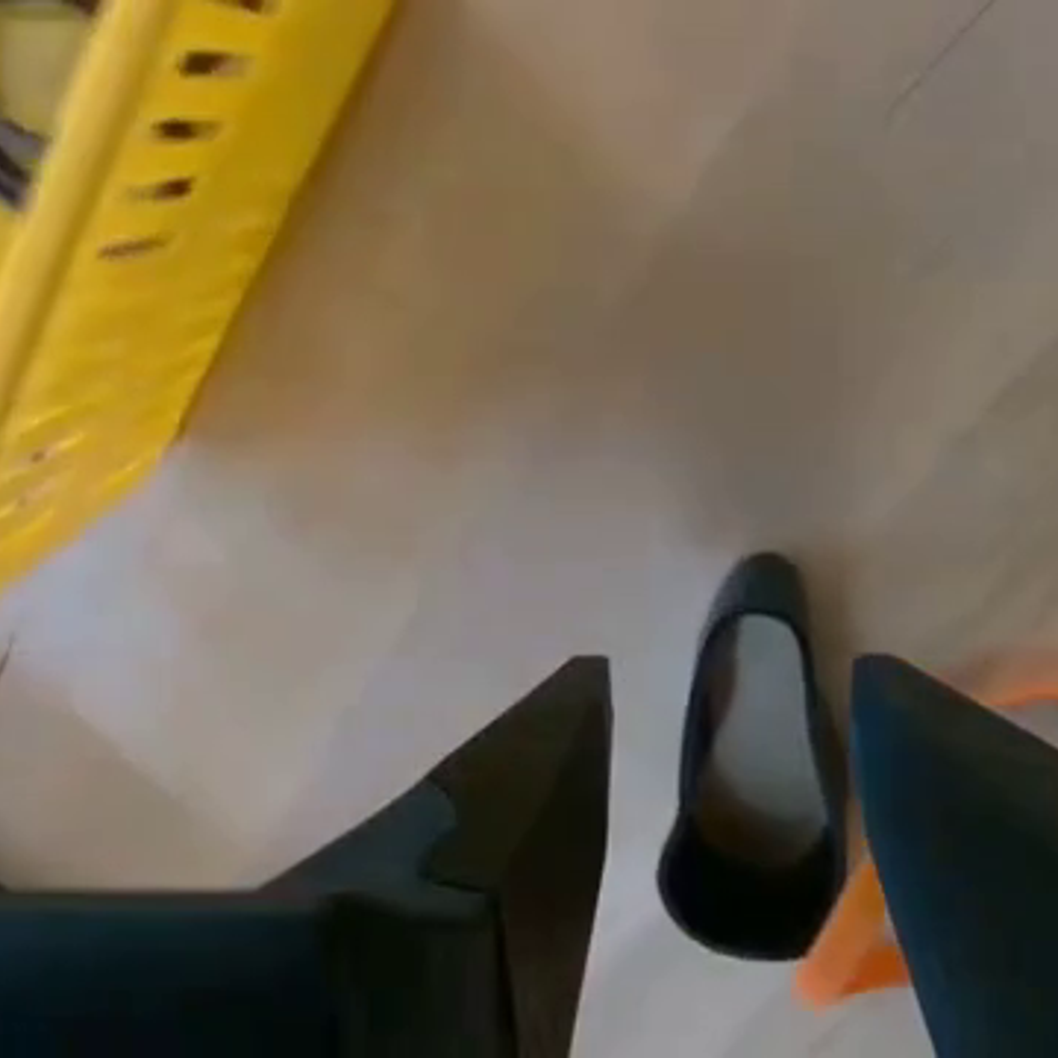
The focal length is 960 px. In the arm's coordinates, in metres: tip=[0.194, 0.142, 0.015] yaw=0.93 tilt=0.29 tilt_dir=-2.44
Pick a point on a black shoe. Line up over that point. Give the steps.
Black shoe: at (750, 877)
Spot straight below the gripper: (758, 668)
Gap right in the image ≈ 0.000 m
Gap up in the image ≈ -0.028 m
Image right, in the arm's axes = (cos(yaw), sin(yaw)) = (cos(0.93), sin(0.93)) = (0.598, 0.802)
Image up, in the arm's axes = (-sin(yaw), cos(yaw)) = (-0.802, 0.598)
Move = gap right × image right + gap up × image up = 0.000 × (0.598, 0.802) + (-0.028) × (-0.802, 0.598) = (0.022, -0.017) m
Target = tip + move = (0.194, 0.142) + (0.022, -0.017) = (0.216, 0.125) m
Length of the move = √(0.022² + (-0.017)²) = 0.028 m
Already lined up (within 0.02 m)? 0.028 ≥ 0.02, so no
